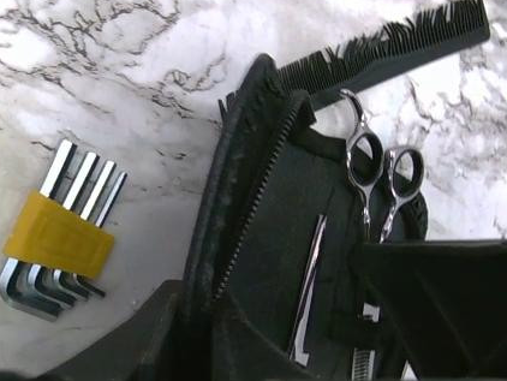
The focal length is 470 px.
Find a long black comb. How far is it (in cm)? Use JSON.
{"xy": [443, 30], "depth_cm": 23.7}
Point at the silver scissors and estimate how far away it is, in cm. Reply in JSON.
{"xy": [385, 161], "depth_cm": 22.4}
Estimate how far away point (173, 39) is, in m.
0.17
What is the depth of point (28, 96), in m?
0.15
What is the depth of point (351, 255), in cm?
22.3
